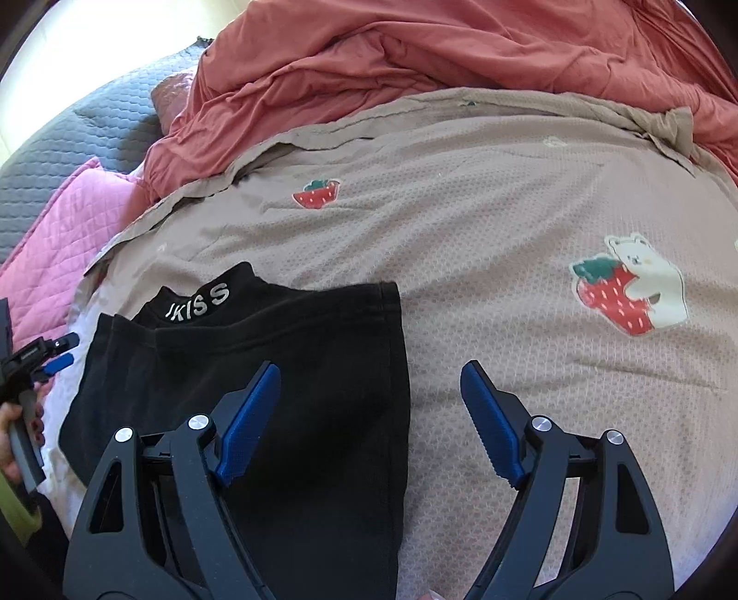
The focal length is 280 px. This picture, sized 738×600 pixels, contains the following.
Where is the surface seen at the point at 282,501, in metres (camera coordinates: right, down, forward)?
(-0.046, 0.111, 0.117)

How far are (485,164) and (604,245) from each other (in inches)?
5.60

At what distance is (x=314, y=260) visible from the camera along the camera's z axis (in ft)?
0.789

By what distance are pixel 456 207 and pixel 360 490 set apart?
0.211m

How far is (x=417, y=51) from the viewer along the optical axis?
308mm

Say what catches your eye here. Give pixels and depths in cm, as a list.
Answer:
- beige strawberry blanket [485, 222]: 20.1 cm
- rumpled coral quilt [415, 56]: 31.6 cm

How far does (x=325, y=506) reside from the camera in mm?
113

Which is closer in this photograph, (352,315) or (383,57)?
(352,315)

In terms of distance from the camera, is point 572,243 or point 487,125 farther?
point 487,125

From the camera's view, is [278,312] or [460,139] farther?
[460,139]

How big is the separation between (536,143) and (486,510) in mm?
338

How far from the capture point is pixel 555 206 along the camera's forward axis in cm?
18.7

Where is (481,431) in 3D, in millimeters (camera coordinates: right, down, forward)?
(41, 49, 88)

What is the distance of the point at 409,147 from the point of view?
0.954 ft

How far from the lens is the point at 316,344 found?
0.167m

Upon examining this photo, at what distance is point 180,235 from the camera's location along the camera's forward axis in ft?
1.221

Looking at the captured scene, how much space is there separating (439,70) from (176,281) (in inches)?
18.55

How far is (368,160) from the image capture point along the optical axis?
30.5 cm
